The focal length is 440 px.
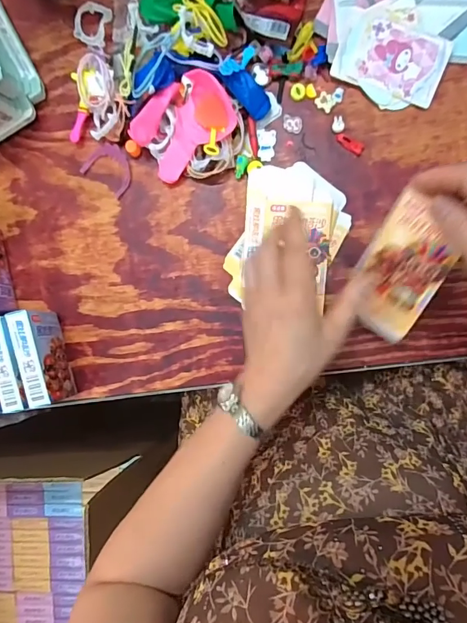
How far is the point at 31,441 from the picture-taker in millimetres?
896

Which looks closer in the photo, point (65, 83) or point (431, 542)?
point (431, 542)

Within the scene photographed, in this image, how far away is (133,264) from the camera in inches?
18.91

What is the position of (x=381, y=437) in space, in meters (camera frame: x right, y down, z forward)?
(0.139, 0.119, 0.393)

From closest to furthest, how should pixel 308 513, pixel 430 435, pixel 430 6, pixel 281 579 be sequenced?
pixel 281 579, pixel 308 513, pixel 430 435, pixel 430 6

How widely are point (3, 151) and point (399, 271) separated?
0.426m

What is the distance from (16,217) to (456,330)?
1.579 feet

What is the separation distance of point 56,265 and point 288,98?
0.978 ft

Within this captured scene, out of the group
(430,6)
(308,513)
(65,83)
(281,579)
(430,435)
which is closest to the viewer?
(281,579)

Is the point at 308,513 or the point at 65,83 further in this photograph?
the point at 65,83

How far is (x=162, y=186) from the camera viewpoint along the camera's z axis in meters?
0.481

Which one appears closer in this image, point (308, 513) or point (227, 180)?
point (308, 513)

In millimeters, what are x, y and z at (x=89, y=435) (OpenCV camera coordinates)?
(-312, 275, 942)

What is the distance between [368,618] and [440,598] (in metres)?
0.040

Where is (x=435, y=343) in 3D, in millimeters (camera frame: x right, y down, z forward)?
(208, 35, 440)

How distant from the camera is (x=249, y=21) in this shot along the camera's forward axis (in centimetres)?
45.8

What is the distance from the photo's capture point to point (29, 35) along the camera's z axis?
1.648 ft

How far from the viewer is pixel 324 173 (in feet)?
1.546

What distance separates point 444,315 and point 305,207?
7.07 inches

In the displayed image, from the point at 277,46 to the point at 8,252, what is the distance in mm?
350

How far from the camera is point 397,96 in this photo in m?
0.458

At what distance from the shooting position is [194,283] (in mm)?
473

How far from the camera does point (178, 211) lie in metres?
0.478
